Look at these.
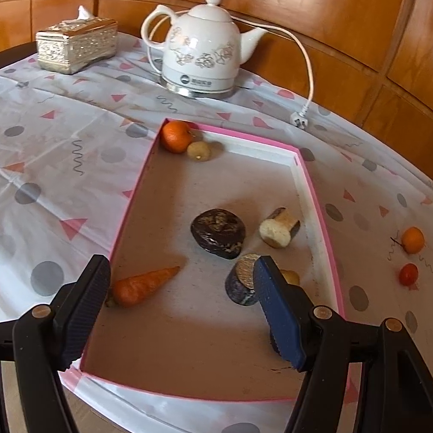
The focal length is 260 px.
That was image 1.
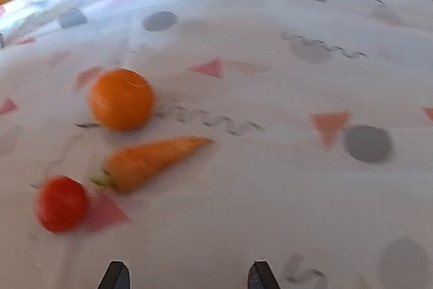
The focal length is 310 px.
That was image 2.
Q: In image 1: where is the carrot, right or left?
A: left
